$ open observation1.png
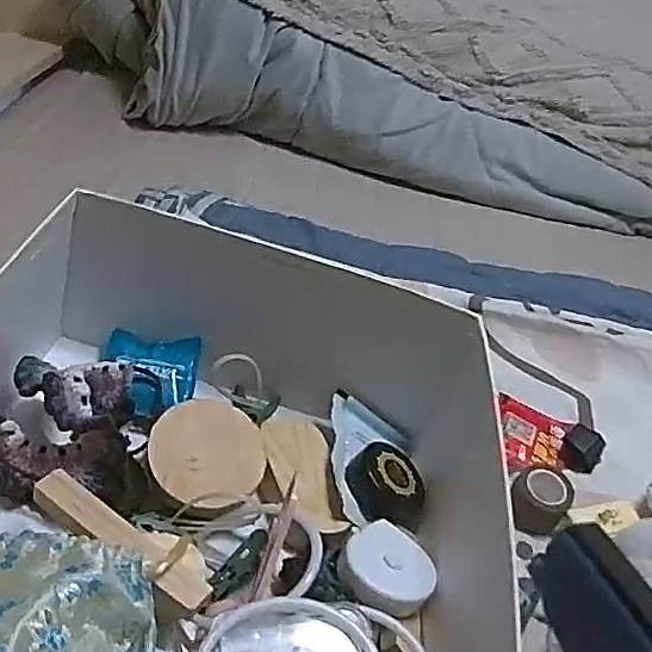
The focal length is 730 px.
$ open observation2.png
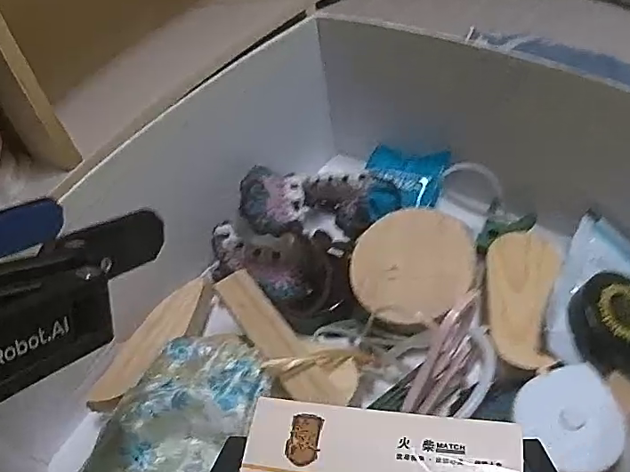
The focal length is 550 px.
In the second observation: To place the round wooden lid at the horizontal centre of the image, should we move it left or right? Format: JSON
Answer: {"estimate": "left"}
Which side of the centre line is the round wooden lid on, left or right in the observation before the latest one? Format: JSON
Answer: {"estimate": "left"}
